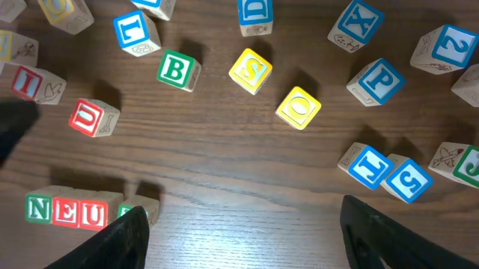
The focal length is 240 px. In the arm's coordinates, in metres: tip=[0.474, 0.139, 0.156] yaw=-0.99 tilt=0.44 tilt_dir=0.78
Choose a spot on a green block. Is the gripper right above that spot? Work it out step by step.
Green block: pixel (39, 202)
Where the gripper would land: (251, 167)
Offset right in the image ≈ -0.217 m
Offset up in the image ≈ -0.038 m
Image right, in the arm's axes = (cos(yaw), sin(yaw)) = (cos(-0.99), sin(-0.99)) = (0.549, -0.836)
Image up, in the arm's axes = (-sin(yaw), cos(yaw)) = (0.836, 0.549)
Move = offset right * image right + offset up * image up = -0.217 * (0.549, -0.836) + (-0.038) * (0.836, 0.549) = (-0.151, 0.161) m
New position = tip + move = (0.474, 0.139) + (-0.151, 0.161) = (0.323, 0.300) m
Length of the move = sqrt((-0.151)^2 + 0.161^2) = 0.221 m
Lined up (within 0.02 m)? 0.221 >= 0.02, so no
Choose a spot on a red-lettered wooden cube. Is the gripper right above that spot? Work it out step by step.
Red-lettered wooden cube: pixel (95, 116)
Where the gripper would land: (251, 167)
Offset right in the image ≈ -0.152 m
Offset up in the image ≈ 0.051 m
Image right, in the arm's axes = (cos(yaw), sin(yaw)) = (cos(-0.99), sin(-0.99)) = (0.549, -0.836)
Image up, in the arm's axes = (-sin(yaw), cos(yaw)) = (0.836, 0.549)
Move = offset right * image right + offset up * image up = -0.152 * (0.549, -0.836) + 0.051 * (0.836, 0.549) = (-0.041, 0.155) m
New position = tip + move = (0.474, 0.139) + (-0.041, 0.155) = (0.433, 0.294) m
Length of the move = sqrt((-0.041)^2 + 0.155^2) = 0.160 m
Lined up (within 0.02 m)? 0.160 >= 0.02, so no
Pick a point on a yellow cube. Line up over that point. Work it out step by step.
Yellow cube: pixel (250, 72)
Where the gripper would land: (251, 167)
Offset right in the image ≈ -0.001 m
Offset up in the image ≈ 0.090 m
Image right, in the arm's axes = (cos(yaw), sin(yaw)) = (cos(-0.99), sin(-0.99)) = (0.549, -0.836)
Image up, in the arm's axes = (-sin(yaw), cos(yaw)) = (0.836, 0.549)
Move = offset right * image right + offset up * image up = -0.001 * (0.549, -0.836) + 0.090 * (0.836, 0.549) = (0.075, 0.050) m
New position = tip + move = (0.474, 0.139) + (0.075, 0.050) = (0.549, 0.189) m
Length of the move = sqrt(0.075^2 + 0.050^2) = 0.090 m
Lined up before the move (within 0.02 m)? 0.090 >= 0.02, so no
